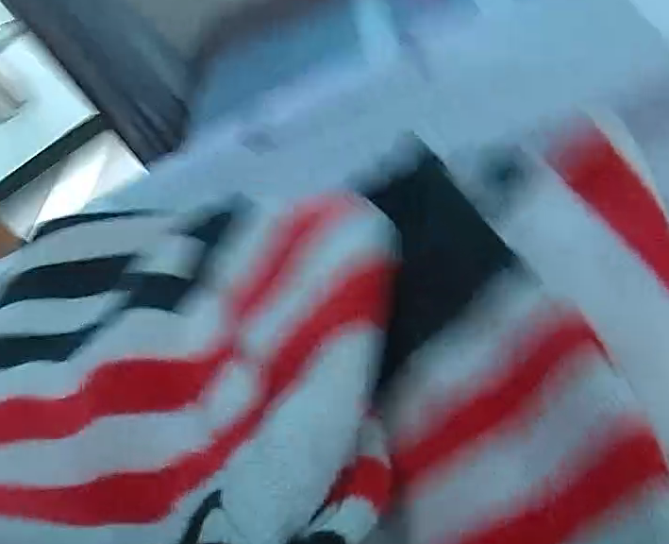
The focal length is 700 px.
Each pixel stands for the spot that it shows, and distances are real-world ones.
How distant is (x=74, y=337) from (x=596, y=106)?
0.709 ft

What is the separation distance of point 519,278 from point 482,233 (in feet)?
0.07

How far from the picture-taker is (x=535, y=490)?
0.15 meters

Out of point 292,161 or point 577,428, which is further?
point 292,161

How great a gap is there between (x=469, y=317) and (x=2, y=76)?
12.145ft

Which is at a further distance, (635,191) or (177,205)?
(177,205)

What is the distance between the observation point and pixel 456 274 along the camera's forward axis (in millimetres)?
204

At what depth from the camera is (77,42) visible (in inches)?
64.85

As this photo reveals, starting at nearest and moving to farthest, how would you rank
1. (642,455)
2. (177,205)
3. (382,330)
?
(642,455) → (382,330) → (177,205)

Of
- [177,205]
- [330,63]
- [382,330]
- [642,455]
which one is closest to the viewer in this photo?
[642,455]

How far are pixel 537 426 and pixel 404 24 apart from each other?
1078 mm

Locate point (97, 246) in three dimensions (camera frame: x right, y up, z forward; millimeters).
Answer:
(-87, 11, 252)

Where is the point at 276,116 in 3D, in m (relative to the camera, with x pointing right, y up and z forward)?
(-0.030, 0.087, 0.386)

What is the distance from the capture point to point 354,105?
352mm

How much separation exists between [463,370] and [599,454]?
1.77 inches

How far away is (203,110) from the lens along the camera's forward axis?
4.316 feet

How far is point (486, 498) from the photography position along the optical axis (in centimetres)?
15.4

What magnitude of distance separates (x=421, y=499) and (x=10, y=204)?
3.68 m

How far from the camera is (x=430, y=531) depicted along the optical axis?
0.503 feet

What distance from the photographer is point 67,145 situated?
342.2cm

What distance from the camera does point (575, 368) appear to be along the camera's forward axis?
0.16 meters

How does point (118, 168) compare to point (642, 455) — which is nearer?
point (642, 455)

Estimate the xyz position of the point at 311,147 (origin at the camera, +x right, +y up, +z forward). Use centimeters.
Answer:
(-1.0, 6.1, 34.2)
